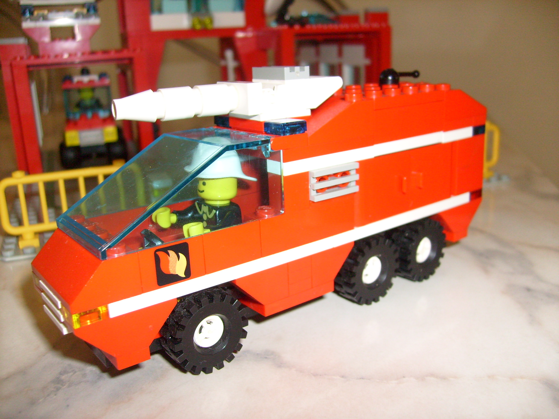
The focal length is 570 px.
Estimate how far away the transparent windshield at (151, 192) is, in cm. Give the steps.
Endpoints: (56, 222), (267, 168)
Physical span: about 5.4 cm
Span in pixels = sqrt((267 - 56)^2 + (222 - 168)^2) = 218 px
Distance from the camera = focal length * physical span / span in pixels = 570 * 5.4 / 218 = 14.1 cm
